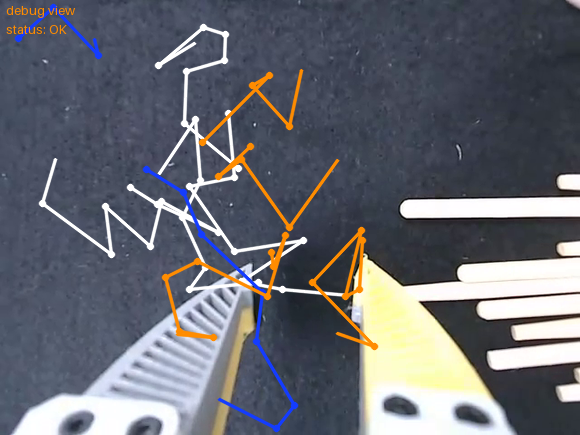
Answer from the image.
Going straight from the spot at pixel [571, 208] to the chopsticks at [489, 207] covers 2.3 centimeters.
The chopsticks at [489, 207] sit 12.2 centimeters from the camera.
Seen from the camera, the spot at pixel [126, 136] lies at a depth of 13.9 centimeters.
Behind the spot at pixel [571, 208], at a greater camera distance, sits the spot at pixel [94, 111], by 2.1 centimeters.
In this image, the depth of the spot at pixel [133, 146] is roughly 13.9 centimeters.
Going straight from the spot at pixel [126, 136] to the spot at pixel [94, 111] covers 1.4 centimeters.
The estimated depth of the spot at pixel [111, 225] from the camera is 13.9 centimeters.
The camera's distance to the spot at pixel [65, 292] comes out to 14.0 centimeters.
